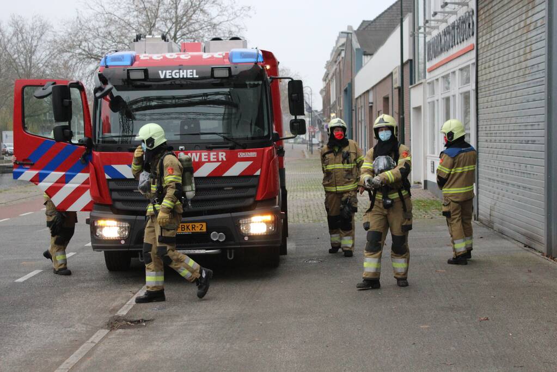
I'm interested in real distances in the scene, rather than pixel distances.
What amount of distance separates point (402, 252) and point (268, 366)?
3.06 metres

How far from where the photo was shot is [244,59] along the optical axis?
8633 mm

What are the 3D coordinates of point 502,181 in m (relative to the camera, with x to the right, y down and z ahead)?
(3.52, -0.08, 11.50)

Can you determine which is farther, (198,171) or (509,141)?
(509,141)

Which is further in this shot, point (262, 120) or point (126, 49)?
point (126, 49)

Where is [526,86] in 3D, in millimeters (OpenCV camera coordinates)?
(3482, -1400, 10266)

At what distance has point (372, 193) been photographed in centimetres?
780

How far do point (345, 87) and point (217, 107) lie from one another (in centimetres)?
5037

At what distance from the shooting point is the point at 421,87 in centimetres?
2175

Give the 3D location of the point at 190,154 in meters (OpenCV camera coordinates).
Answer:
(-0.99, -0.36, 8.26)

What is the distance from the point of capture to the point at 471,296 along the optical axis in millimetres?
7258

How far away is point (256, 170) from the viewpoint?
8344 millimetres

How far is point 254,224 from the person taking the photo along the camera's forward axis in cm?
837

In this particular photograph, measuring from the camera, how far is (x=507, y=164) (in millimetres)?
11203

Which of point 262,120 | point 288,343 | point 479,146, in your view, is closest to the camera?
point 288,343

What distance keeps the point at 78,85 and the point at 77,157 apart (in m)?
0.95

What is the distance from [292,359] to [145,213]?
3440 millimetres

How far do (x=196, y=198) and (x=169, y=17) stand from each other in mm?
32055

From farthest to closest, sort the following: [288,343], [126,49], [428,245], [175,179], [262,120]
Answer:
[126,49] → [428,245] → [262,120] → [175,179] → [288,343]

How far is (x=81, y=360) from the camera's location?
5520 millimetres

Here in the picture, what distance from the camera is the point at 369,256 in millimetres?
7770

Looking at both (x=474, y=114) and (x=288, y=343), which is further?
(x=474, y=114)

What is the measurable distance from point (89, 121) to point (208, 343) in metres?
4.25
